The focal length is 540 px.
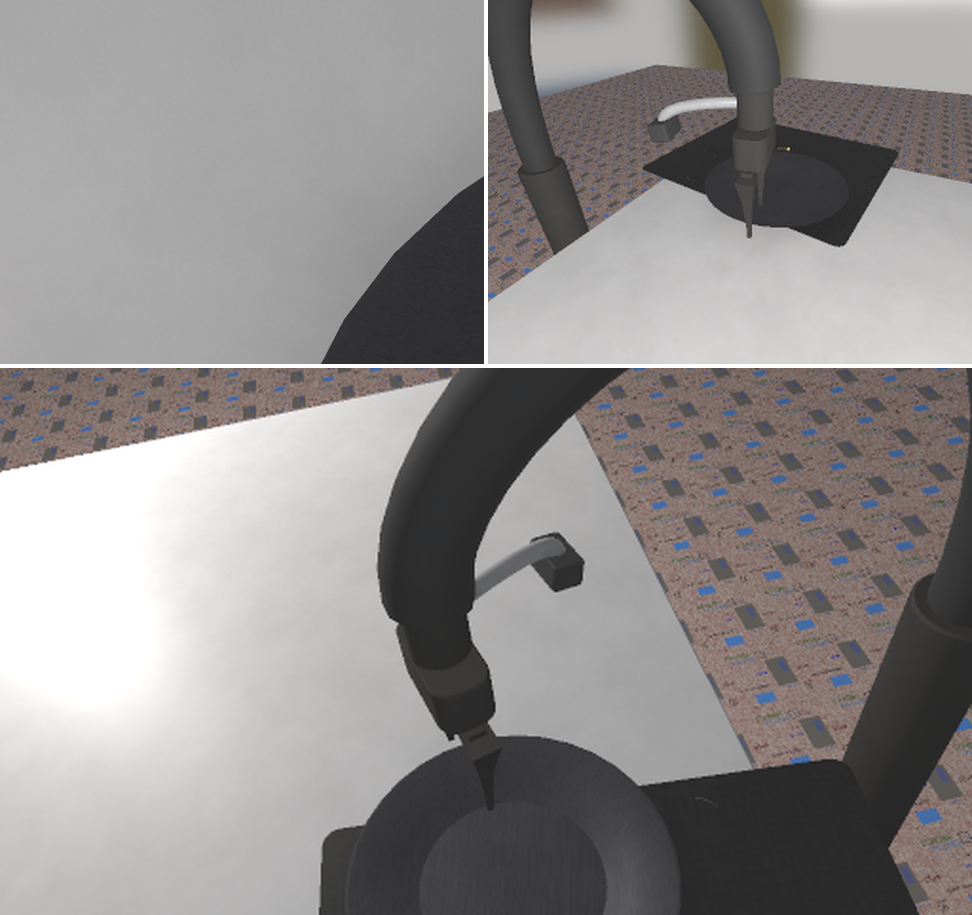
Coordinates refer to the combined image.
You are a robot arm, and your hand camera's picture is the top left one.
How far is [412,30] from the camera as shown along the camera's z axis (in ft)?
0.511

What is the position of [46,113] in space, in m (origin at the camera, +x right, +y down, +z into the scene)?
(-0.057, -0.020, 0.157)

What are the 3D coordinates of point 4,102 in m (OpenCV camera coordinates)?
(-0.069, -0.023, 0.157)

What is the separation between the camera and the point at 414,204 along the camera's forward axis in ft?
0.539

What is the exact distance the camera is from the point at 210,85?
0.157m

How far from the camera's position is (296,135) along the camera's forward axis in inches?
6.30

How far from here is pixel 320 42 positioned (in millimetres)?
156

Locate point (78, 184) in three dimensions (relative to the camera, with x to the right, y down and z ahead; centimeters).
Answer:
(-4.8, 0.1, 16.1)

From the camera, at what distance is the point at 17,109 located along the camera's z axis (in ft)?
0.516

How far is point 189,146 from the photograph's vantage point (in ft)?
0.525

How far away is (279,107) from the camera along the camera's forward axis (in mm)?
159

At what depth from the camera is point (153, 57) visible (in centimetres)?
15.5
